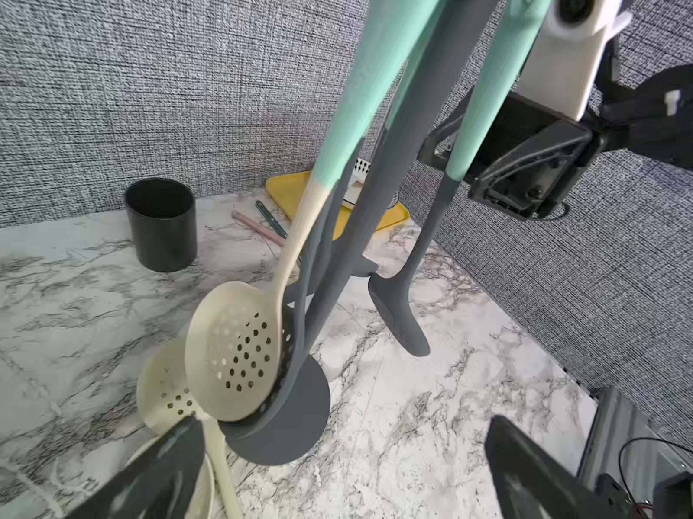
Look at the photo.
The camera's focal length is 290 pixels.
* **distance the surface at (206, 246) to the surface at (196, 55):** 25.8 centimeters
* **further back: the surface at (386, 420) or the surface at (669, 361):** the surface at (669, 361)
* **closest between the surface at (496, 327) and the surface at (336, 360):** the surface at (336, 360)
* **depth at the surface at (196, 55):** 41.5 centimeters
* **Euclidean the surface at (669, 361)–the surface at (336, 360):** 58.8 centimeters
